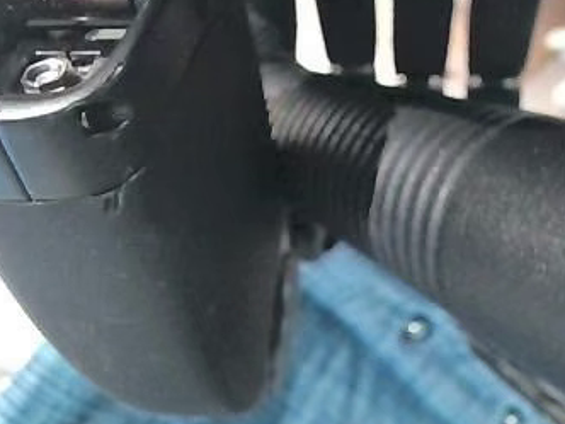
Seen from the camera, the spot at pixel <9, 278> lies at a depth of 8 cm.
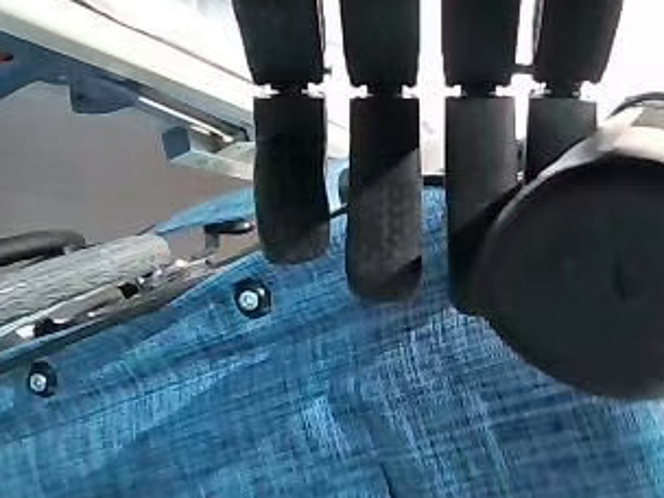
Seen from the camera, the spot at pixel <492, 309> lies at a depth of 8 cm.
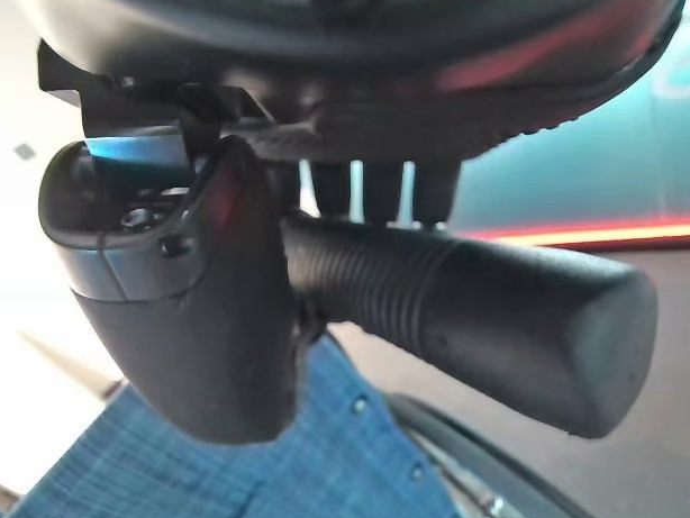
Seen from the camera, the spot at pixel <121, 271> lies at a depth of 6 cm.
